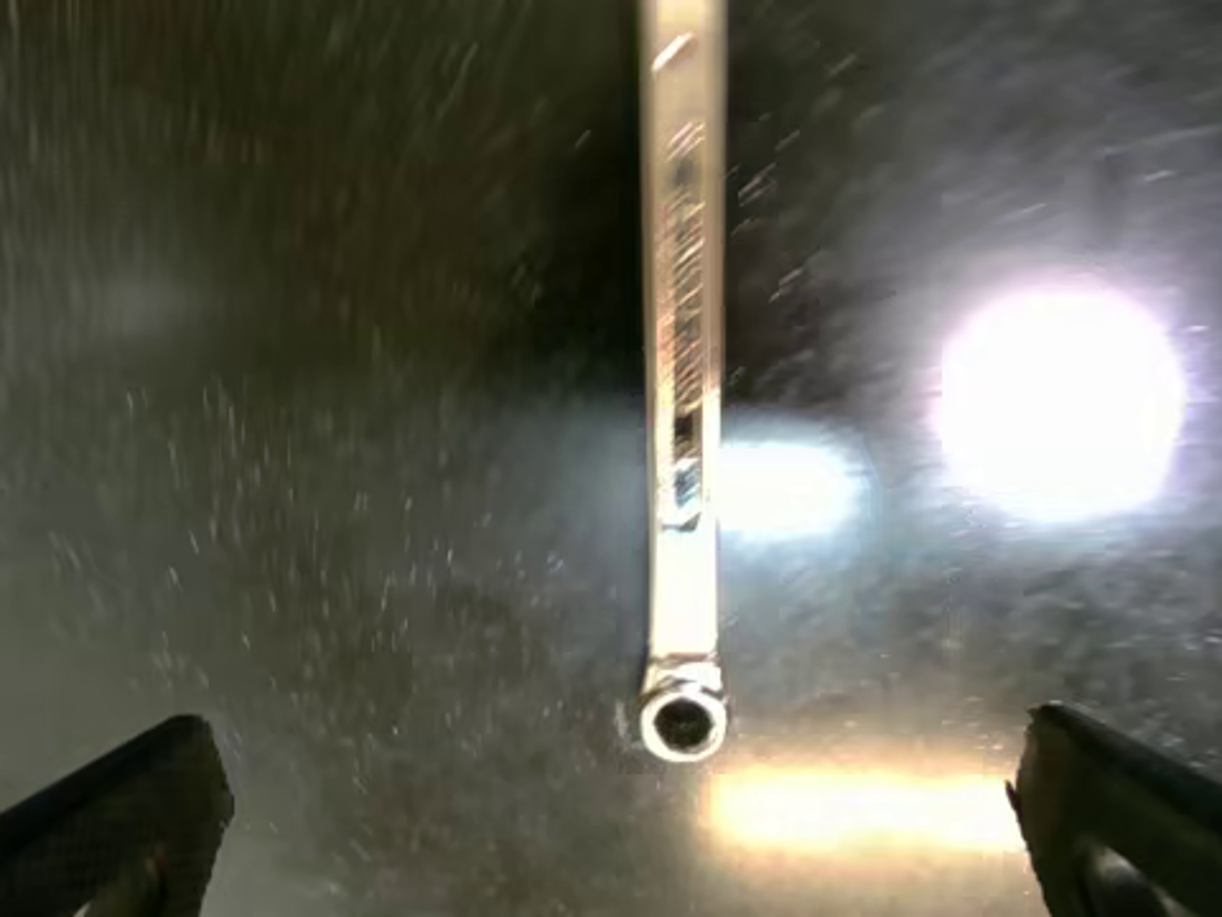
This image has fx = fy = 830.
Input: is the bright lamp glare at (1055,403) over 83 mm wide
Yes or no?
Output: no
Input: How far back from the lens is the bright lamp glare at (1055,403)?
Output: about 14.7 cm
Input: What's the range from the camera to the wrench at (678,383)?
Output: about 15.2 cm
